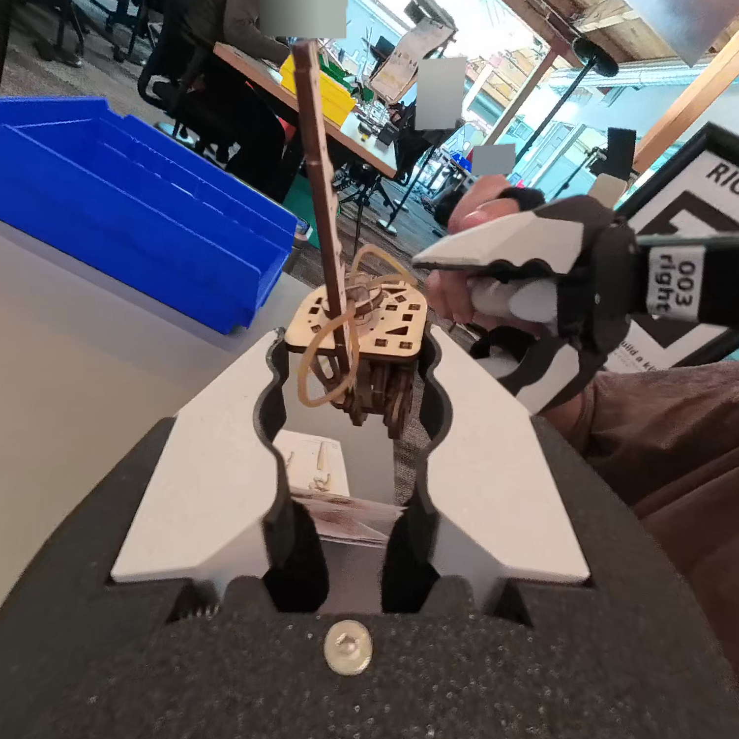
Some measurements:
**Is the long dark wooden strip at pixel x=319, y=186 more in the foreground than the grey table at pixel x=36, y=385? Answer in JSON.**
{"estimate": true}

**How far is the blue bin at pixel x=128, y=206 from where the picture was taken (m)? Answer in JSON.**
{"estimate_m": 0.365}

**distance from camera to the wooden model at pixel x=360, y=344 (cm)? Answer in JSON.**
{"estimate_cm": 12.5}

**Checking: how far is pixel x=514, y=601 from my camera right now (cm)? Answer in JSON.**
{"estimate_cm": 6.2}

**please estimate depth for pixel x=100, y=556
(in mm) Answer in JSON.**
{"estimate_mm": 62}

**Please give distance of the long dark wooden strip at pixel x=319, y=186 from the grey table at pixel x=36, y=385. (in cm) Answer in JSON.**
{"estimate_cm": 32.5}

